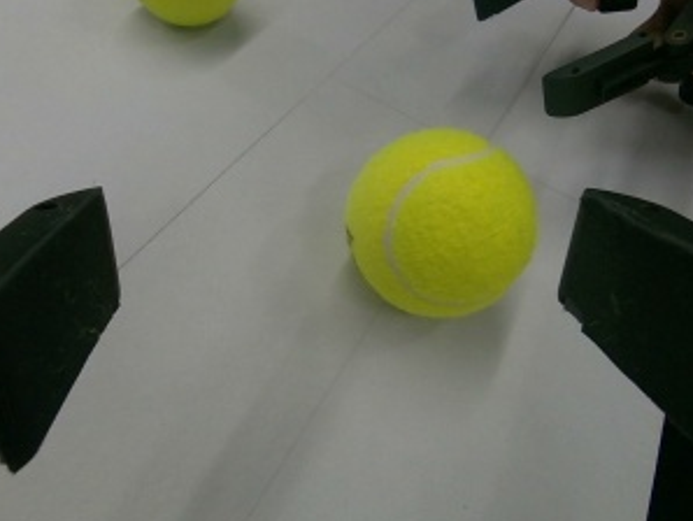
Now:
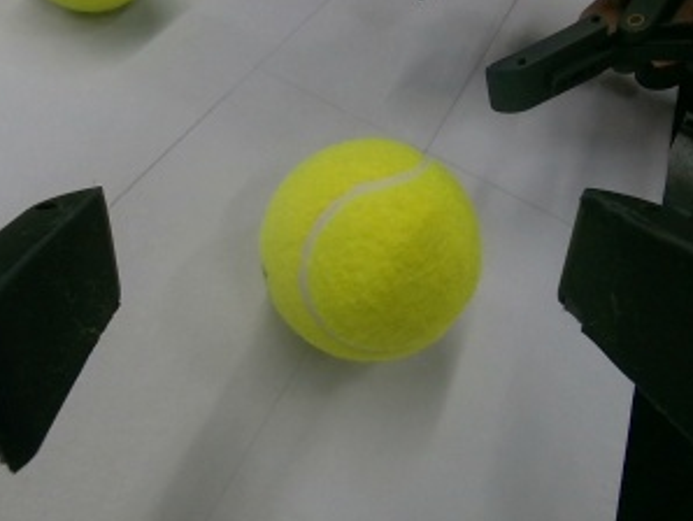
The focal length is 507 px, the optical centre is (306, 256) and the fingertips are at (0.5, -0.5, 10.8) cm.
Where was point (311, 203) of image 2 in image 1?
[397, 175]
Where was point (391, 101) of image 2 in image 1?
[450, 109]
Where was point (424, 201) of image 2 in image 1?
[492, 175]
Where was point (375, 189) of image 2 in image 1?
[451, 164]
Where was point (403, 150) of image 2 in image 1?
[473, 136]
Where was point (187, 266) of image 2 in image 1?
[273, 237]
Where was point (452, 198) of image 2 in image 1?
[514, 176]
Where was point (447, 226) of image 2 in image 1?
[511, 197]
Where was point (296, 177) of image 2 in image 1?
[381, 157]
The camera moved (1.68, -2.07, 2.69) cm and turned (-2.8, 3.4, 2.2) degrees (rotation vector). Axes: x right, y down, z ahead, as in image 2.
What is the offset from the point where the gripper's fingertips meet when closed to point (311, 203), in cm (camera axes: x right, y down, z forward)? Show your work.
Same point in image 1: (397, 175)
Lens distortion: small
With the camera's turn undone = (397, 175) rotated by (2.8, -3.4, -2.2) degrees = (363, 147)
Disparity in y = 147 − 203 = -56 px
Pixels from centre = 147 − 256 = -109 px
Depth = (focal length × move down − pixels from centre × move ahead) / disparity = (507 × (-2.07) − (-109) × 2.69) / (-56) = (-1049.49 − (-293.21)) / (-56) = -756.28 / (-56) = 13.5 cm
Right of the camera = (x − centre x) × depth / focal length = (311 − 306) × 13.5 / 507 = 0.1 cm
Down from the camera = (y − centre y) × depth / focal length = (203 − 256) × 13.5 / 507 = -1.4 cm
Offset = (right, down, depth) − fingertips = (0.1, -1.4, 13.5) − (0.5, -0.5, 10.8) = (-0.4, -0.9, 2.7) cm
Would the fingertips close on that exact spot? no
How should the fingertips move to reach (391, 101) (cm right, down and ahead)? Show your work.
Same point in image 1: (450, 109)
Lens distortion: small
With the camera's turn undone = (450, 109) rotated by (2.8, -3.4, -2.2) degrees = (414, 79)
Disparity in x = 414 − 391 = 23 px
Pixels from centre = 414 − 306 = 108 px
Depth = (focal length × move right − pixels from centre × move ahead) / disparity = (507 × 1.68 − 108 × 2.69) / 23 = (851.76 − 290.52) / 23 = 561.24 / 23 = 24.4 cm
Right of the camera = (x − centre x) × depth / focal length = (391 − 306) × 24.4 / 507 = 4.1 cm
Down from the camera = (y − centre y) × depth / focal length = (101 − 256) × 24.4 / 507 = -7.5 cm
Offset = (right, down, depth) − fingertips = (4.1, -7.5, 24.4) − (0.5, -0.5, 10.8) = (3.6, -7.0, 13.6) cm
Would the fingertips close on that exact spot? no
